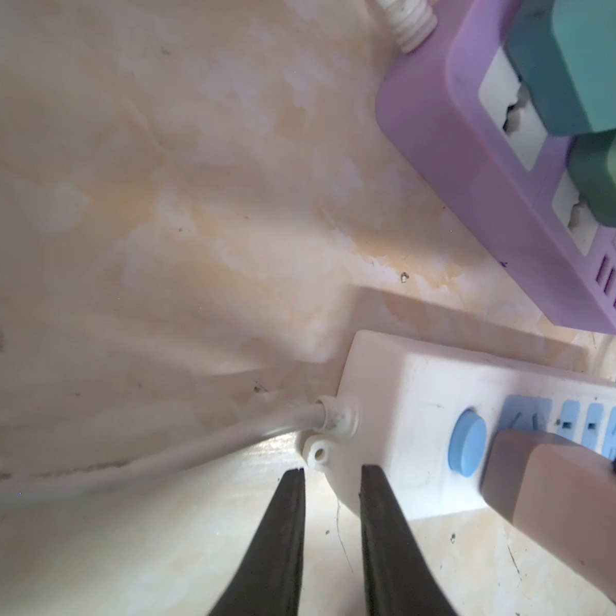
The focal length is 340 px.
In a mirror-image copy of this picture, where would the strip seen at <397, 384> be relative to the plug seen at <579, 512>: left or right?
Right

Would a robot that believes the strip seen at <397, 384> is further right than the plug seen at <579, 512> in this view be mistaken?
Yes

